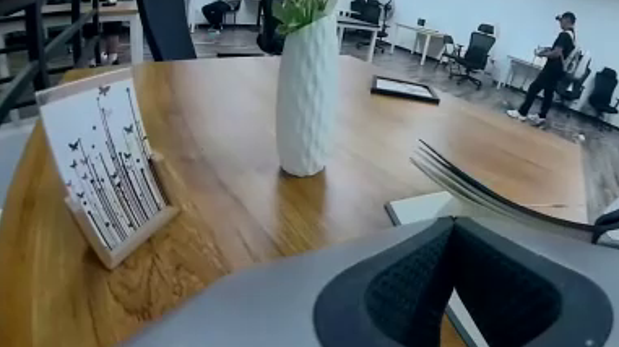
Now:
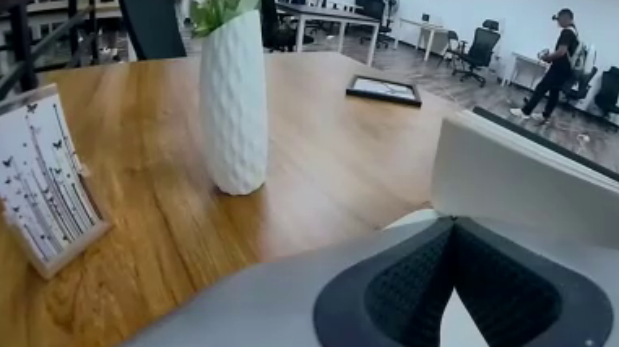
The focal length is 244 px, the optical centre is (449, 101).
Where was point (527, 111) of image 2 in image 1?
[523, 112]
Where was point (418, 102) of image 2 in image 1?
[436, 100]
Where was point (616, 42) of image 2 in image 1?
[609, 43]
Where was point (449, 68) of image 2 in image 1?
[445, 72]
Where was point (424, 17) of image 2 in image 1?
[420, 21]
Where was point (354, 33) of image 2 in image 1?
[351, 38]
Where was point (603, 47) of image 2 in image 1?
[596, 49]
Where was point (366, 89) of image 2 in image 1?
[388, 88]
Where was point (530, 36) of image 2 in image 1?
[525, 38]
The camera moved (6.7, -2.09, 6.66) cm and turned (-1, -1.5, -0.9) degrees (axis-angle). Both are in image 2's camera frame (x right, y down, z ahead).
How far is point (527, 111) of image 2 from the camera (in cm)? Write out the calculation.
Match in image 1: (523, 112)
Lens distortion: small
Without the rotation = (523, 112) rotated by (1, 1.5, 0.9) degrees = (530, 109)
Shift in x = 530 − 527 = 3 px, too small to triangulate
Depth by eye ≈ 364.2 cm
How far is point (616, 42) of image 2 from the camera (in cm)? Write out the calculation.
Match in image 1: (609, 43)
Lens distortion: too large to triangulate
Depth by eye ≈ 428.0 cm
